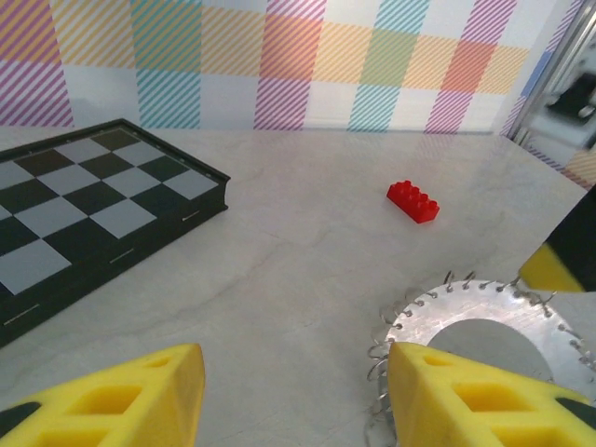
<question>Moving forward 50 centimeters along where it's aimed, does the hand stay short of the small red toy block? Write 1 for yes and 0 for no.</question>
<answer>0</answer>
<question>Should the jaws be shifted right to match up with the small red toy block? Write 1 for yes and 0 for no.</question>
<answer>1</answer>
